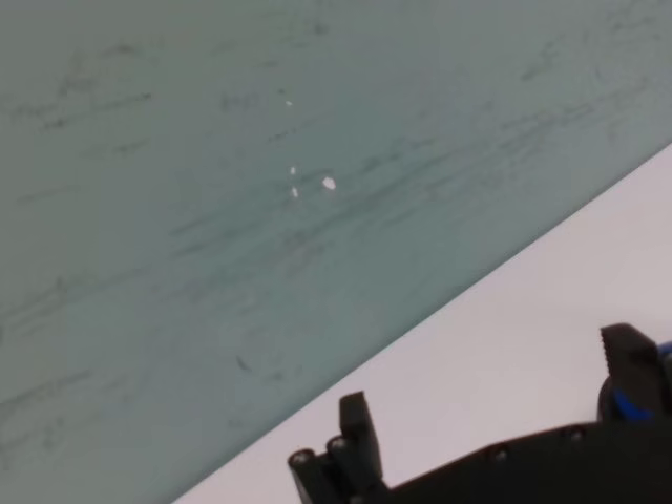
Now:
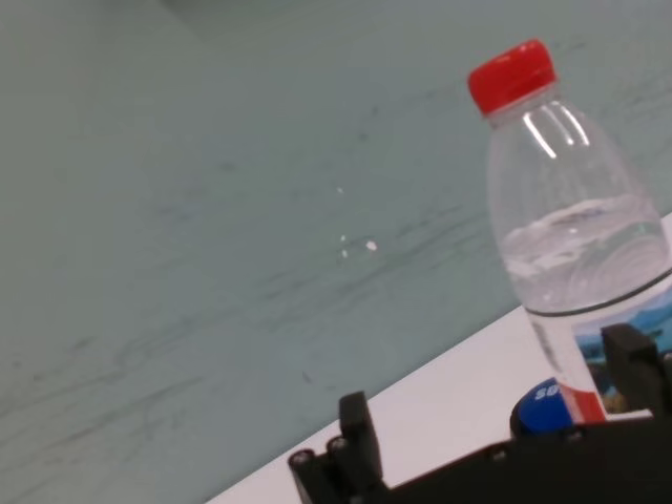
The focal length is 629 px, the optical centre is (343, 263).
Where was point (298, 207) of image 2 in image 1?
[232, 122]
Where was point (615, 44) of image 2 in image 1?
out of view
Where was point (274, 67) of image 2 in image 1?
out of view
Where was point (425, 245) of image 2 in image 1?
[395, 186]
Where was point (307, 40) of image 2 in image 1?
out of view
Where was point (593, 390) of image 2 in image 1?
out of view
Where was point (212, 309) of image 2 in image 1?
[104, 267]
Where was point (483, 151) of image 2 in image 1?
[463, 69]
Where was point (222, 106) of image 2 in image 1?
out of view
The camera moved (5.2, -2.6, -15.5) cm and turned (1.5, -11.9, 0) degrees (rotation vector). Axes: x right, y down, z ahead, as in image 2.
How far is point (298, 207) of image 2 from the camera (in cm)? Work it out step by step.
Match in image 1: (232, 122)
Lens distortion: small
With the camera's turn undone = (232, 122) rotated by (-1.5, 11.9, 0) degrees = (364, 141)
Disparity in x = 364 - 298 = 66 px
Pixels from centre = 364 - 343 = 21 px
Depth = (focal length × move right - pixels from centre × move ahead) / disparity = (629 × 5.2 - 21 × (-15.5)) / 66 = (3270.8 - (-325.5)) / 66 = 3596.3 / 66 = 54.5 cm
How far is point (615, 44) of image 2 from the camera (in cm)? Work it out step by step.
Match in image 1: out of view, so can't triangulate
Estimated depth ≈ 65.4 cm
